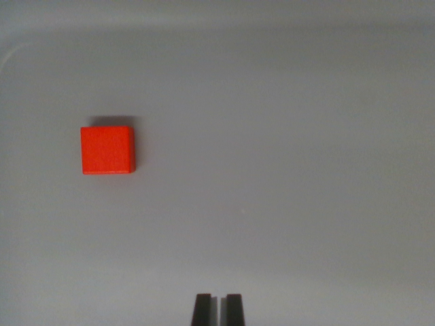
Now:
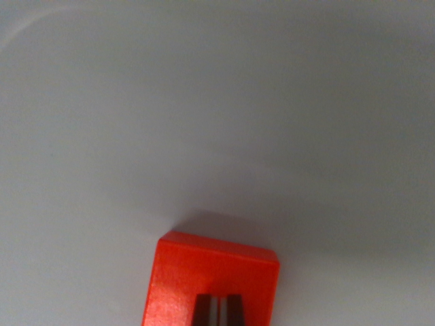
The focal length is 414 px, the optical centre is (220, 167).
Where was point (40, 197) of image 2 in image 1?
[32, 126]
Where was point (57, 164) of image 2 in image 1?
[36, 111]
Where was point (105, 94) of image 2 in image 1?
[49, 78]
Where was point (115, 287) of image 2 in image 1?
[72, 156]
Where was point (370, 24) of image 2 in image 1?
[149, 28]
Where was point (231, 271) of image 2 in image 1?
[110, 133]
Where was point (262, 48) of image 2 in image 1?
[109, 46]
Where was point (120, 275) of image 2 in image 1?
[73, 151]
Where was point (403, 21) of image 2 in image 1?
[161, 24]
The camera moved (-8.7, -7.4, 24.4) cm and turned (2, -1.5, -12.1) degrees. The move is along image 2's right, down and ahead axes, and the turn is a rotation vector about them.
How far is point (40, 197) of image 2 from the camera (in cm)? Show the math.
In image 1: (32, 126)
Lens distortion: small
Corrected for the turn = (32, 126) rotated by (-2, 1.5, 12.1) degrees = (57, 104)
Disparity in y = 104 − 197 = -93 px
Pixels from centre = 104 − 167 = -63 px
Depth = (focal length × move down − pixels from centre × move ahead) ÷ disparity = (414 × (-7.4) − (-63) × 24.4) ÷ (-93) = (-3063.6 − (-1537.2)) ÷ (-93) = -1526.4 ÷ (-93) = 16.4 cm
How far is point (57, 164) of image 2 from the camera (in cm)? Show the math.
In image 1: (36, 111)
Lens distortion: small
Corrected for the turn = (36, 111) rotated by (-2, 1.5, 12.1) degrees = (64, 91)
Disparity in y = 91 − 164 = -73 px
Pixels from centre = 91 − 167 = -76 px
Depth = (focal length × move down − pixels from centre × move ahead) ÷ disparity = (414 × (-7.4) − (-76) × 24.4) ÷ (-73) = (-3063.6 − (-1854.4)) ÷ (-73) = -1209.2 ÷ (-73) = 16.6 cm
